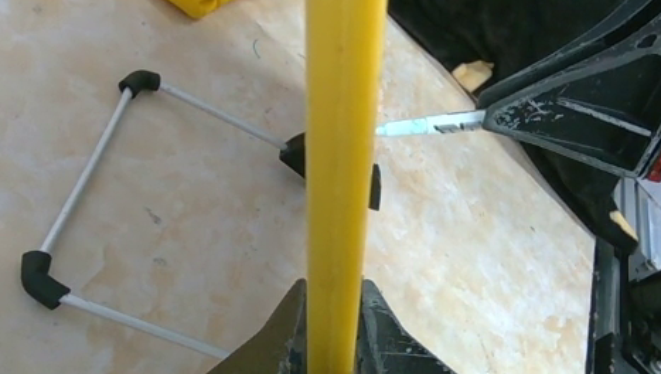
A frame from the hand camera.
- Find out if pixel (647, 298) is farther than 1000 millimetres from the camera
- no
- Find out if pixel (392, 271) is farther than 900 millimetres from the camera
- no
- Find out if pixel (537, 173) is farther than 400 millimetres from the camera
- yes
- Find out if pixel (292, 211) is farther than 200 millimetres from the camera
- yes
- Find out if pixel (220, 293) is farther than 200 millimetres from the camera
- yes
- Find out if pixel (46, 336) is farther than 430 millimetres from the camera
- no
